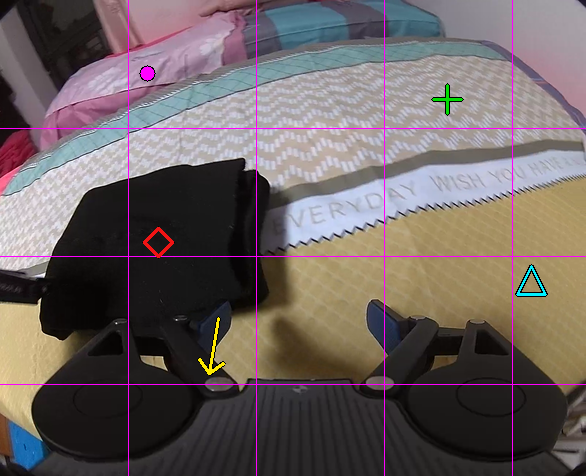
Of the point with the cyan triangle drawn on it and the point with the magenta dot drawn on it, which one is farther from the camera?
the point with the magenta dot drawn on it

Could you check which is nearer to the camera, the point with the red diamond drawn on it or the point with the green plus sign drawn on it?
the point with the red diamond drawn on it

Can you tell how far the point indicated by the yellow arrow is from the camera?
6.0cm

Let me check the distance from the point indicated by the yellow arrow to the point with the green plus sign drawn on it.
40.5cm

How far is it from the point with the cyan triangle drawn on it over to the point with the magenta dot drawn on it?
114.2cm

